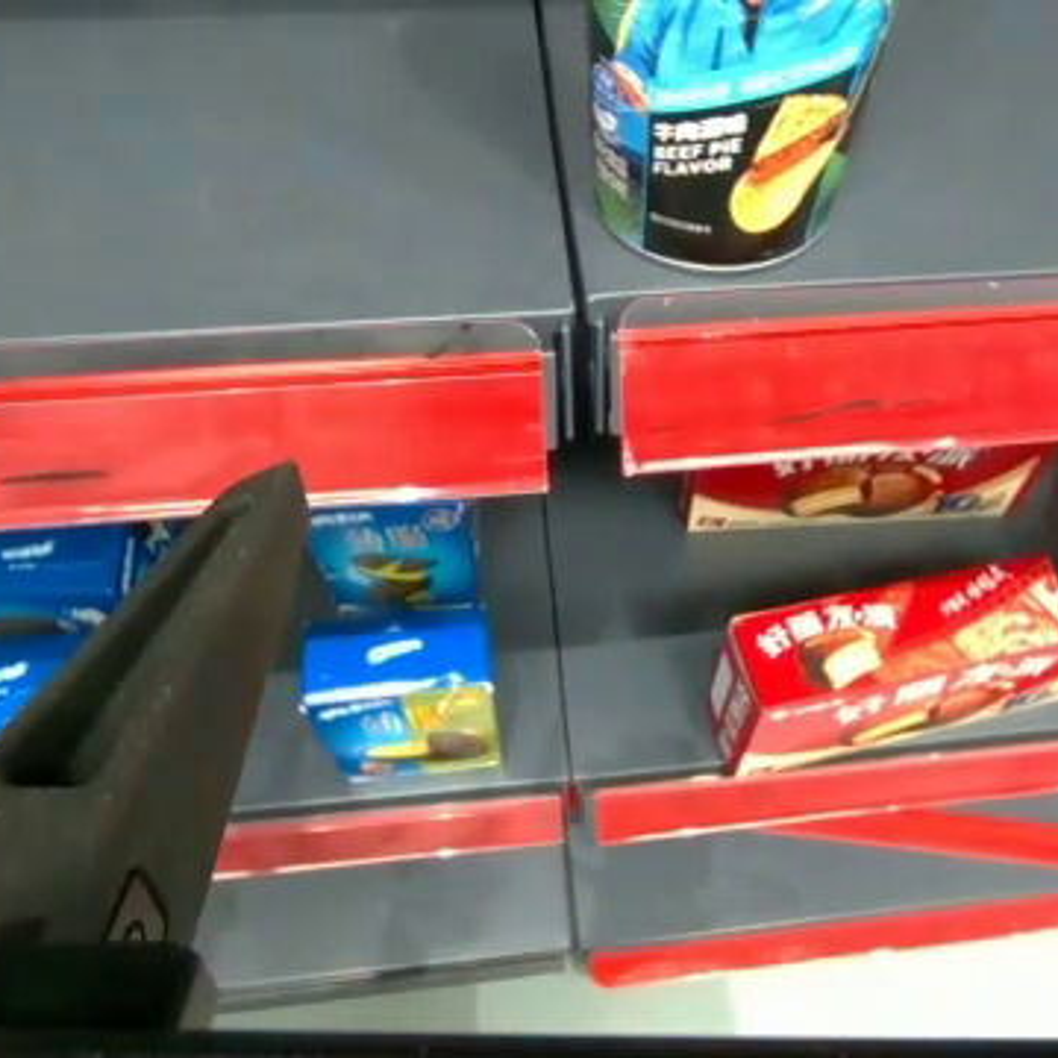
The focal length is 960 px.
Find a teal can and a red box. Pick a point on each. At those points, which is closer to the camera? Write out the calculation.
Teal can: at (739, 119), depth ≈ 21.4 cm
Red box: at (897, 662), depth ≈ 52.4 cm
Compare the depths: 21.4 < 52.4
Closer to the camera: teal can
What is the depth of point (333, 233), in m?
0.26
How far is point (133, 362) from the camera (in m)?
0.24
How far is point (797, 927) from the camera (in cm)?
91.0
